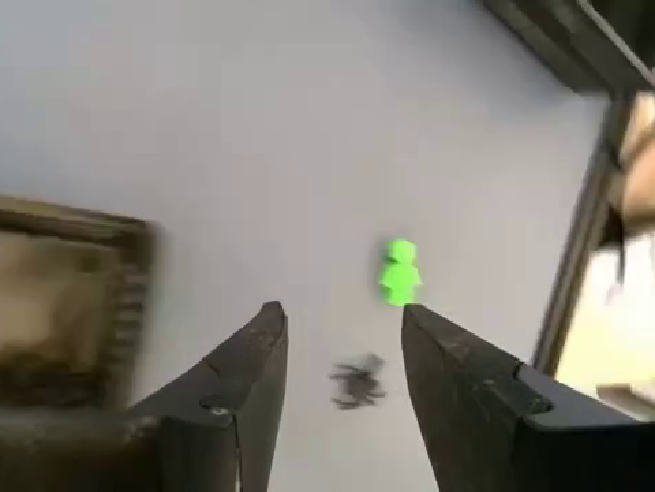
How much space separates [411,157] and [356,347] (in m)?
0.11

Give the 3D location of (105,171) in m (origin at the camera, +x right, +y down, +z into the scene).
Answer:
(-0.094, -0.032, 0.180)

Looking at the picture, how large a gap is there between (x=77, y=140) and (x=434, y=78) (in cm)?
18.1

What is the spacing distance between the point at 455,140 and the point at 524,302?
0.370 feet

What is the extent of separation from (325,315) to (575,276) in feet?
0.57

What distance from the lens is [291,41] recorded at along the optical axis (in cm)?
20.9

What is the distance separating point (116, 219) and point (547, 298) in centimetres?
26.5

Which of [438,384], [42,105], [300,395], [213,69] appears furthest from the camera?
[300,395]

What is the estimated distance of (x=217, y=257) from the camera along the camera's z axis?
0.667 feet

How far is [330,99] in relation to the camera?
0.22 metres

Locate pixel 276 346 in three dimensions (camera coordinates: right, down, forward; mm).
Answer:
(-10, 20, 85)

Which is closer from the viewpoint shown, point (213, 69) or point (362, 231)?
point (213, 69)

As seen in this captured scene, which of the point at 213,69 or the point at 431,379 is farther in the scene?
the point at 213,69

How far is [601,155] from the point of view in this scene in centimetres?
30.2

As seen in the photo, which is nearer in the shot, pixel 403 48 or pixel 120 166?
pixel 120 166

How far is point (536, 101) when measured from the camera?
0.28 metres

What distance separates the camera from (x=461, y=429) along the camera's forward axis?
0.07 meters

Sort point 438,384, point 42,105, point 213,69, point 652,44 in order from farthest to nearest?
point 652,44
point 213,69
point 42,105
point 438,384

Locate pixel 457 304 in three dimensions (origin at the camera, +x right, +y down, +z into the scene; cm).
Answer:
(7.5, 3.4, 26.4)

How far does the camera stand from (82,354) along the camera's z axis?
7.08 inches

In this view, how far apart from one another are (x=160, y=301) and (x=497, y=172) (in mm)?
201

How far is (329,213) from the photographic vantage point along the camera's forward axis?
225 millimetres

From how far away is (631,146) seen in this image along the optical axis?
299 millimetres
